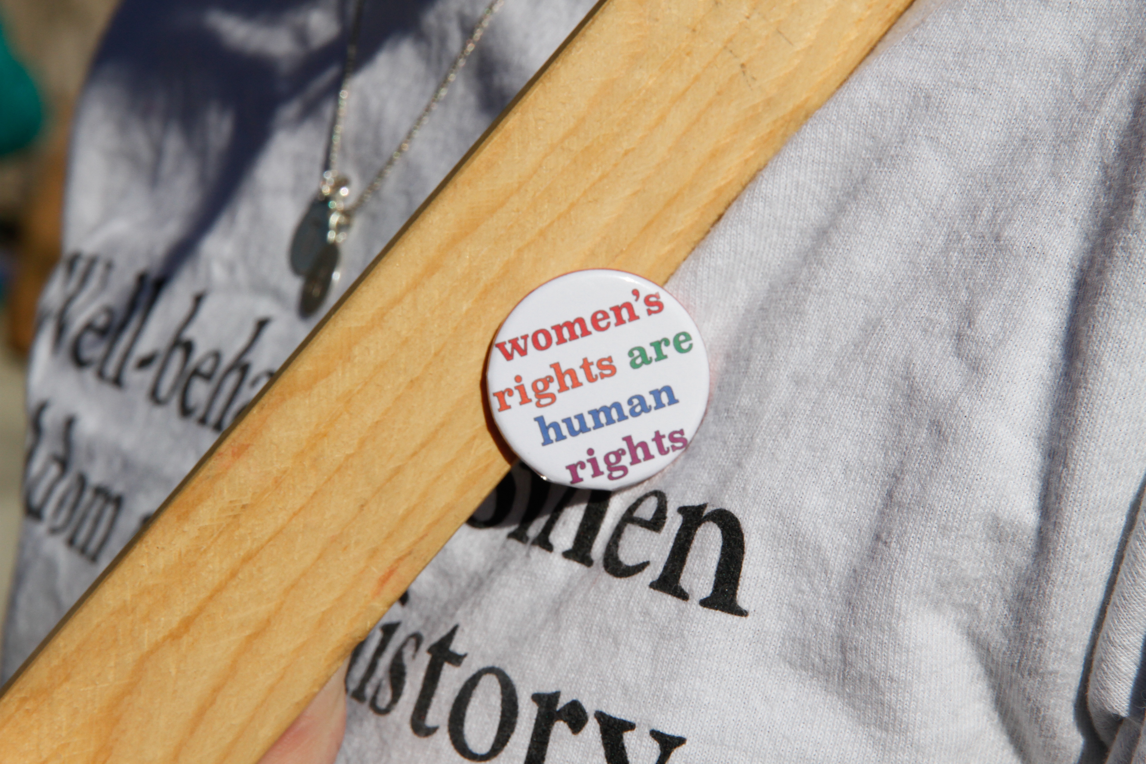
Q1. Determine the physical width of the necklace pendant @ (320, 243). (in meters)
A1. 0.009 meters.

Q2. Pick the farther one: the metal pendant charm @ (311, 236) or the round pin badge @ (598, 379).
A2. The metal pendant charm.

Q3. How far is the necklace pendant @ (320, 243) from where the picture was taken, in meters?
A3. 0.190 meters.

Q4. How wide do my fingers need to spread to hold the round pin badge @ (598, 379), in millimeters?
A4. 31 millimeters.

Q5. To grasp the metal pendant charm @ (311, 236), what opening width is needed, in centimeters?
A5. 0.7 centimeters.

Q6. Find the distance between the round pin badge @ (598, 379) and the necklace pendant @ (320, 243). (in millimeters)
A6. 83 millimeters.

